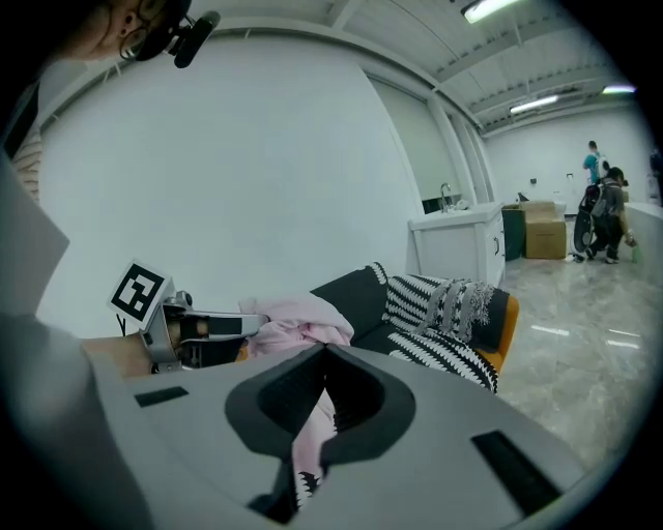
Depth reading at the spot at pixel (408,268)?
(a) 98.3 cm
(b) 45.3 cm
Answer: (a)
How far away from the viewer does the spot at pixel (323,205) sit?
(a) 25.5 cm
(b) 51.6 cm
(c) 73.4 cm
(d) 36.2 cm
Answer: (c)
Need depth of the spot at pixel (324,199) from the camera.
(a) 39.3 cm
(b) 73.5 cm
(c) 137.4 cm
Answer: (b)
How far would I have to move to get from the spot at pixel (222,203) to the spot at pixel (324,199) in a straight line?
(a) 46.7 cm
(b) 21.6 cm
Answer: (a)
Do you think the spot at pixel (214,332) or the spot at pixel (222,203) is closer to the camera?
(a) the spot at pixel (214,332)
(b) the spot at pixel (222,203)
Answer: (a)
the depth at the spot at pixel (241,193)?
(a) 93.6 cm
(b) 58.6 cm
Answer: (b)
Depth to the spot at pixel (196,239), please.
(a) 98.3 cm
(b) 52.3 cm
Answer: (b)
